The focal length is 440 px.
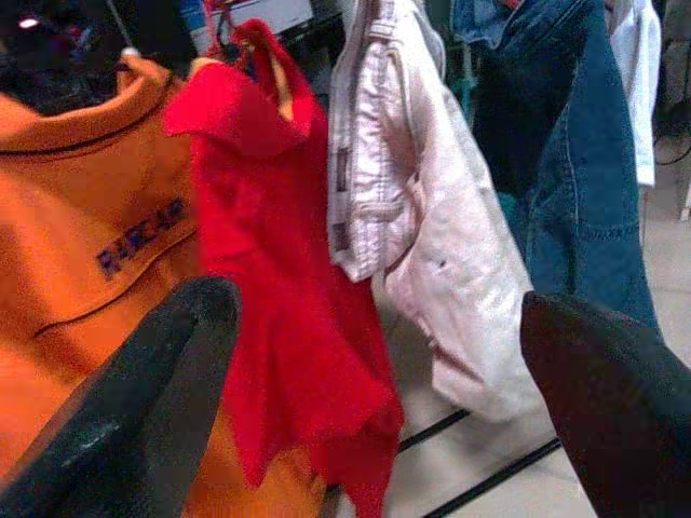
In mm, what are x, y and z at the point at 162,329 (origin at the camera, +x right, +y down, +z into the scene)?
(-30, 11, 70)

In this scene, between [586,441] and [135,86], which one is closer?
[586,441]

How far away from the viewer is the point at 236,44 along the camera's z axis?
1.378ft

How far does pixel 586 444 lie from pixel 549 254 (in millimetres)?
443

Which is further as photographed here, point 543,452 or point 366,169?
point 543,452

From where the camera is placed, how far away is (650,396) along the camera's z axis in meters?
0.06

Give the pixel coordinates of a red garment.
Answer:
(282,271)

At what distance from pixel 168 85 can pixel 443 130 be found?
24.1cm

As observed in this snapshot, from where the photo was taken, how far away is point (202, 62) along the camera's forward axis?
30.8 centimetres

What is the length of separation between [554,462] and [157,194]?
2.696ft

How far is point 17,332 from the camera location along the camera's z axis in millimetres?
317

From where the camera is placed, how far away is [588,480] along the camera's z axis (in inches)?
2.98

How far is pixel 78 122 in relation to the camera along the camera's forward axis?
1.038 feet

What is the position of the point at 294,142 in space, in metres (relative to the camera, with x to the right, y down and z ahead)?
(-0.048, -0.101, 0.384)

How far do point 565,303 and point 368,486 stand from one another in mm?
742

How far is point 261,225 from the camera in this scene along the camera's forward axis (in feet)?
1.18

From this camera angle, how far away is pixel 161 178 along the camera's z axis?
15.60 inches
